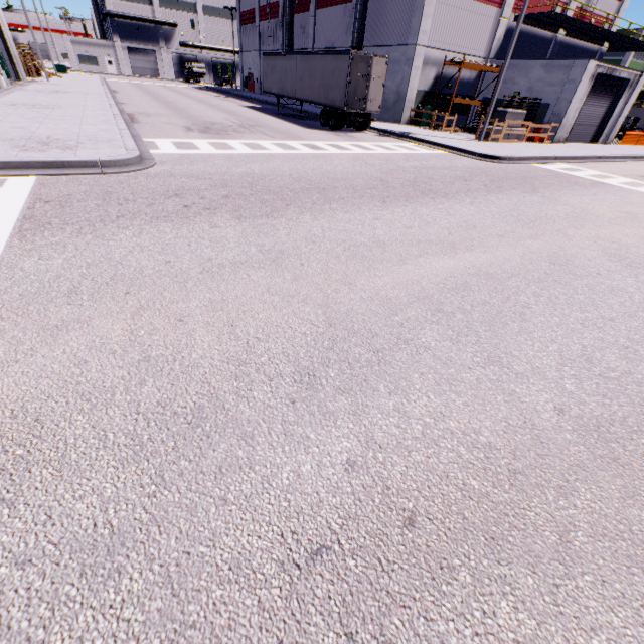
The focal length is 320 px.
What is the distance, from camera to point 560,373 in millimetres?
3682

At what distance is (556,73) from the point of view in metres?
23.0

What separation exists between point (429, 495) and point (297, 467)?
1021mm

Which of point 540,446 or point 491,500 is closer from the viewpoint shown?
point 491,500

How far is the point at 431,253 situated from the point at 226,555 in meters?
5.66

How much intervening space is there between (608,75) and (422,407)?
1334 inches

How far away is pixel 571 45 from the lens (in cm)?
3023

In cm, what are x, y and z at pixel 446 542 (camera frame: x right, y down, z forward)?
(84, 150, 219)

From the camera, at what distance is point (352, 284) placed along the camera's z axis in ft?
16.1

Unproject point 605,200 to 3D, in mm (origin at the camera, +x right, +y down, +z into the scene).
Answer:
(9828, -4207, 11172)

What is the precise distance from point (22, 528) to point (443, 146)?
2128 centimetres

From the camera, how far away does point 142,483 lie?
2322 millimetres

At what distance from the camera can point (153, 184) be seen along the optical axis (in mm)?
8109

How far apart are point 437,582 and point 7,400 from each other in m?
3.63

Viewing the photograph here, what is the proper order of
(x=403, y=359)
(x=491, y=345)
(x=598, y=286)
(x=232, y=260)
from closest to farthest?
(x=403, y=359)
(x=491, y=345)
(x=232, y=260)
(x=598, y=286)

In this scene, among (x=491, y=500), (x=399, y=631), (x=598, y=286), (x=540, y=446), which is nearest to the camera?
(x=399, y=631)

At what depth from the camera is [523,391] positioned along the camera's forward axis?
3396mm

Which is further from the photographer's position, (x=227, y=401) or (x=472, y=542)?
(x=227, y=401)

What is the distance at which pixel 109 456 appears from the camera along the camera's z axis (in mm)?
2461

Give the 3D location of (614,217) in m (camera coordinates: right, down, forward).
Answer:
(8.56, -3.05, 9.43)

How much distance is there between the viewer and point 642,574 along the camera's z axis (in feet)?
7.02

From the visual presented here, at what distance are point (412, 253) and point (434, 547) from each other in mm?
4916
